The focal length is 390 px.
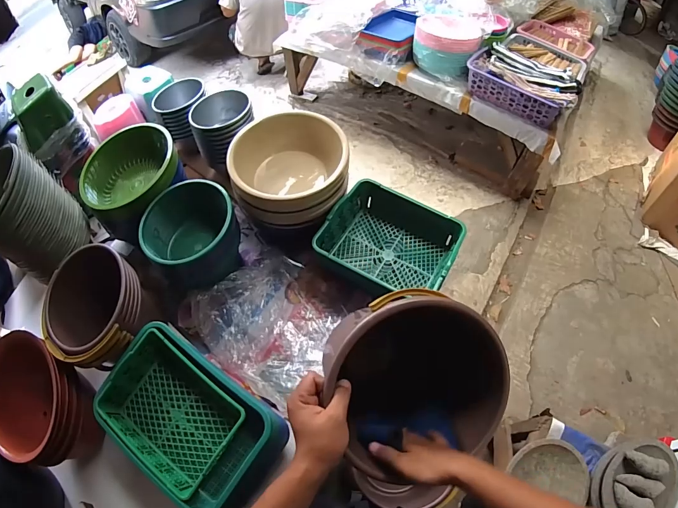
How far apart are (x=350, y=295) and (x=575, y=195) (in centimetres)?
145.4

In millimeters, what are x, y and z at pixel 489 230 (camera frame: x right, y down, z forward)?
(681, -111, 1690)

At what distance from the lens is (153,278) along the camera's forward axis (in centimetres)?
110.4

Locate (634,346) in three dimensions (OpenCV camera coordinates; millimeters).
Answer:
(1314, 417, 1350)

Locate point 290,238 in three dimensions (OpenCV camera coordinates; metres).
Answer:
(-0.140, -0.044, 1.127)

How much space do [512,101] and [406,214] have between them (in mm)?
774

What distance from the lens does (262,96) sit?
90.00 inches

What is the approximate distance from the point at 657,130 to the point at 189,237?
278.5 centimetres

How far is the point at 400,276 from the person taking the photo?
103.4 centimetres

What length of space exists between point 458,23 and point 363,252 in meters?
1.17

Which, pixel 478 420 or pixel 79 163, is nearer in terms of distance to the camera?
pixel 478 420

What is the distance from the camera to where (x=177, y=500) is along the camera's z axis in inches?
21.98

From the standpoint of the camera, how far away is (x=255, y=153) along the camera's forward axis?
3.369 ft

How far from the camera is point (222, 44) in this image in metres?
2.36

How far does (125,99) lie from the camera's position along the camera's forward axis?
1.30 m

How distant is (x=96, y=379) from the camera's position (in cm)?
86.3

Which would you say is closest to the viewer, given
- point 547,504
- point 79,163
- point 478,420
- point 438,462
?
point 547,504

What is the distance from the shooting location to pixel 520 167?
62.69 inches

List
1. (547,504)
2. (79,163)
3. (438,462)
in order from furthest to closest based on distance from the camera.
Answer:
(79,163), (438,462), (547,504)

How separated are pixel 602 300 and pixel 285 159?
145.2cm

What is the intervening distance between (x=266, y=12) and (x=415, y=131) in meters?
1.15

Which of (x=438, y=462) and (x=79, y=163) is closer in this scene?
(x=438, y=462)
